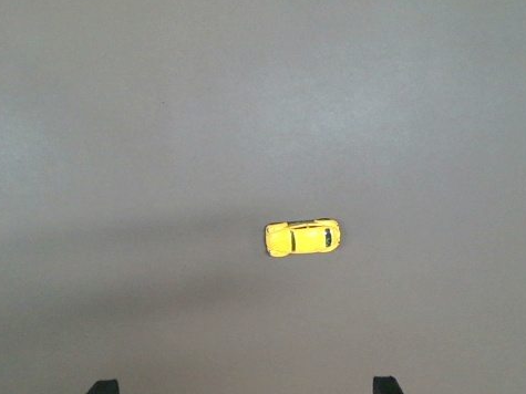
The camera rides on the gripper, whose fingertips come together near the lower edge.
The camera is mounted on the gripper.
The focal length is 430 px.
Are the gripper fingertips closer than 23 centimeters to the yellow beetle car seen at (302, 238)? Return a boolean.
False
